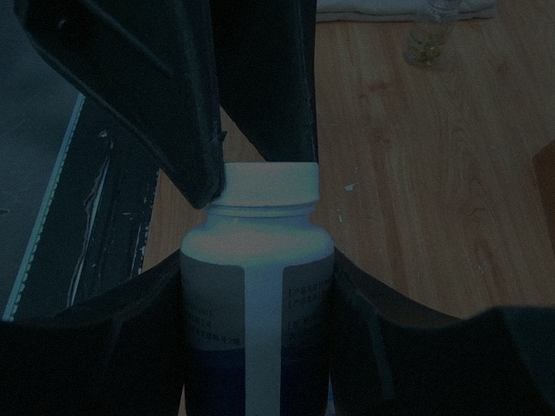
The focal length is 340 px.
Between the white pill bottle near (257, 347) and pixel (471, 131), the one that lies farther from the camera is pixel (471, 131).
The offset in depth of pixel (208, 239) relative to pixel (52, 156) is -31.4 cm.
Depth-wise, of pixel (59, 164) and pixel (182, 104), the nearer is pixel (182, 104).
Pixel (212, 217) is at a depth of 10.0 cm.
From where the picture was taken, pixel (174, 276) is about 10.6 cm away.
